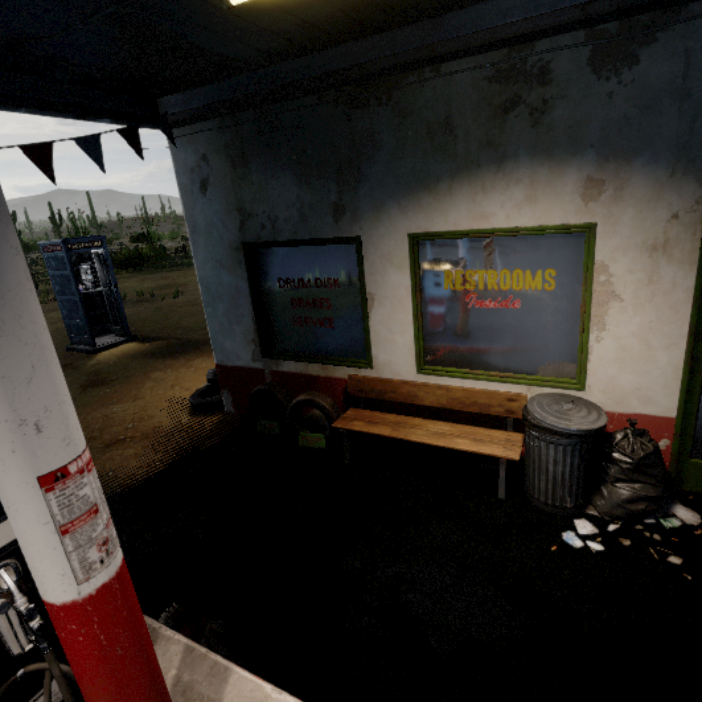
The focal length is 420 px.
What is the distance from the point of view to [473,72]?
3582mm

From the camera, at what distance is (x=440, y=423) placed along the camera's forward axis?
4.69m

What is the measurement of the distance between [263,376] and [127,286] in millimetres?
18789

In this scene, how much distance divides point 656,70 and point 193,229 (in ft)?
17.3

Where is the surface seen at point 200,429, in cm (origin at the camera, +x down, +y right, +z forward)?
(113, -220, 636)

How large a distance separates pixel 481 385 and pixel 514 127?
251 centimetres

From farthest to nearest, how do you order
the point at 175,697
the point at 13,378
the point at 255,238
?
the point at 255,238, the point at 175,697, the point at 13,378

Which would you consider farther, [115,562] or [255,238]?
[255,238]

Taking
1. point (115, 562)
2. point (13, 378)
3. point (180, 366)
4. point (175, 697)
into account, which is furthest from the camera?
point (180, 366)

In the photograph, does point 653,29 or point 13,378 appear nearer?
point 13,378

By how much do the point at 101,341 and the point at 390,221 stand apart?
9.42 meters

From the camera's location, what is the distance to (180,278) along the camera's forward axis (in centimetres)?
2293

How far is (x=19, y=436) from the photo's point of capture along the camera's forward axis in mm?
1418

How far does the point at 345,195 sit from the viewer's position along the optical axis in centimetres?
456

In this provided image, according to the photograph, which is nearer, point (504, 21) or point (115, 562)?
point (115, 562)

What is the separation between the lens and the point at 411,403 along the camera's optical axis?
4.83 meters

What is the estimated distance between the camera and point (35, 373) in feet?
4.66

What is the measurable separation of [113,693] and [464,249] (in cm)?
400

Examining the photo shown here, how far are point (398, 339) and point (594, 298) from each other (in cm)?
202

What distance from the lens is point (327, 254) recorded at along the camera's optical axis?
16.4ft

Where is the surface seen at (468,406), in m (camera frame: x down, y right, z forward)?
(0.58, 1.27, 4.50)

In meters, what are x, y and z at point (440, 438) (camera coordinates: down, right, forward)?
(0.90, 0.94, 4.41)

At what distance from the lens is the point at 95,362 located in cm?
980
